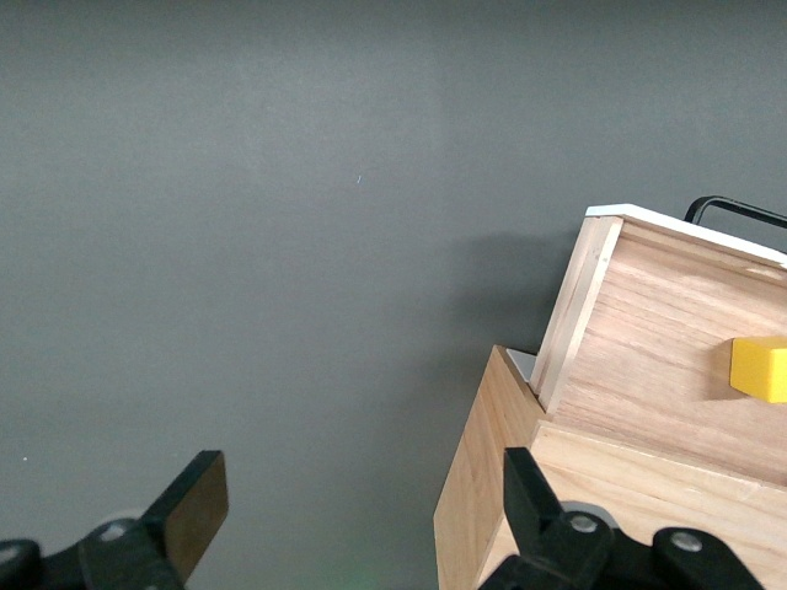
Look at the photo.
The yellow block located at (758, 371) lies to the gripper's right.
The yellow block located at (758, 371) has a depth from the camera of 419 millimetres.
